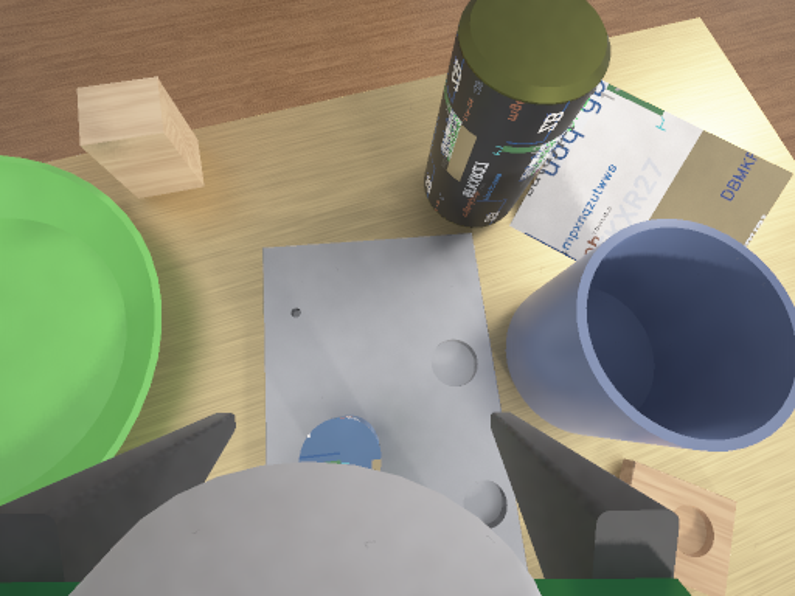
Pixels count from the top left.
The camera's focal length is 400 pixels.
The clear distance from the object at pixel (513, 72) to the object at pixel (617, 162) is 0.5 cm.
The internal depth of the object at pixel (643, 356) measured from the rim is 8.7 cm.
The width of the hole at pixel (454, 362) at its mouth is 2.8 cm.
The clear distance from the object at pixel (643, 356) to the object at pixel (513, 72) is 5.3 cm.
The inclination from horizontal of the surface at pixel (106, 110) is 0°.
